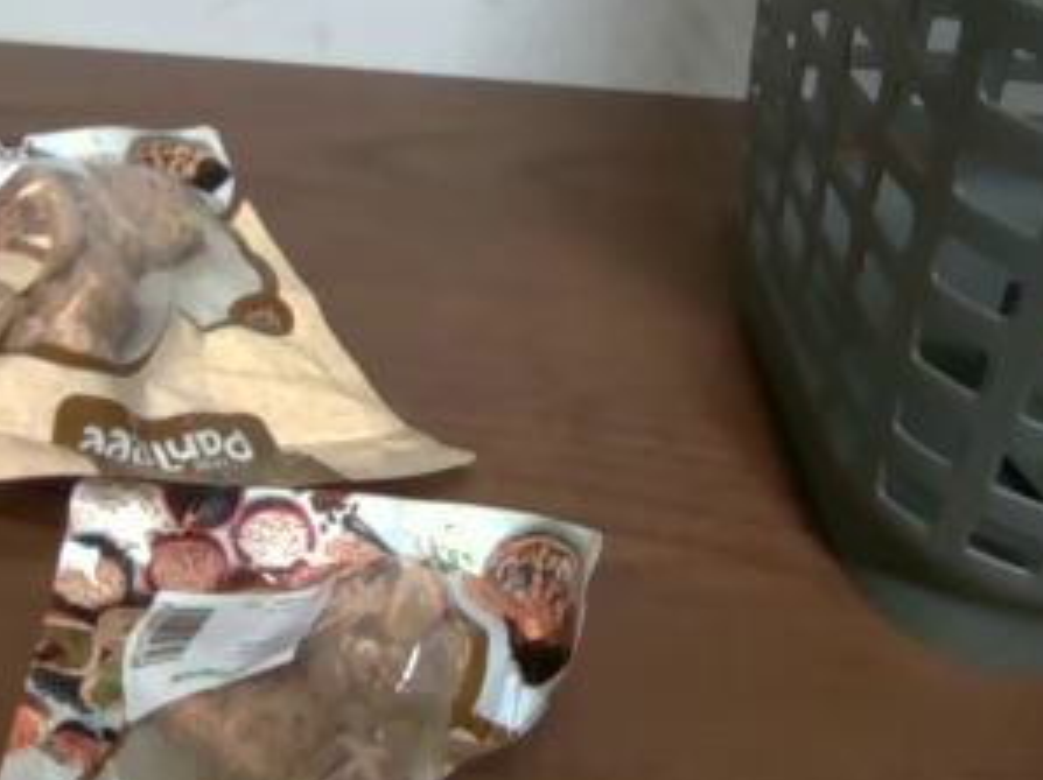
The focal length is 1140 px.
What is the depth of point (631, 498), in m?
0.353
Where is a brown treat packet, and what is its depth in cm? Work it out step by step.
Position in the image: (306, 641)
Opposite edges: (26, 683), (544, 703)
Size in pixels = √((544 − 26)² + (703 − 683)²) = 518 px
Physical size ≈ 12.1 cm
Depth = focal length × physical size / size in pixels = 1140 × 12.1 / 518 = 26.6 cm
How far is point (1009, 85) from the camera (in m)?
0.236
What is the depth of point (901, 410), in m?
0.285
